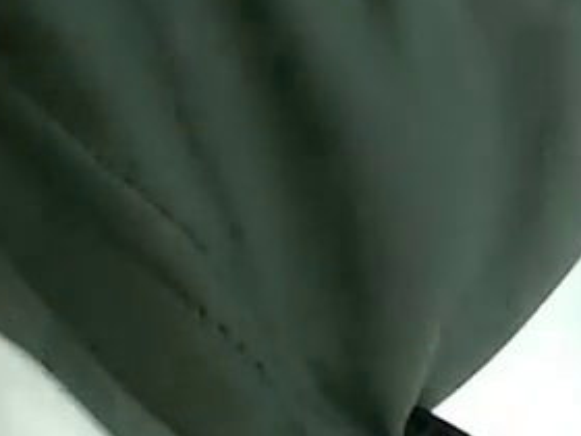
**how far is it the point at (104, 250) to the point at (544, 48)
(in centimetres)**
around 8.5 centimetres

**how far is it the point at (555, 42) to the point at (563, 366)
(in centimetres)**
around 6.8 centimetres

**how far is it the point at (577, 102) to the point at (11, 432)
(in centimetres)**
around 12.3 centimetres

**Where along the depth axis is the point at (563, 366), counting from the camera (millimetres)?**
around 192 millimetres

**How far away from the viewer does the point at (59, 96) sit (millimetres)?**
around 148 millimetres

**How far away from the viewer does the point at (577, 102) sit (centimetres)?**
around 16.8 centimetres

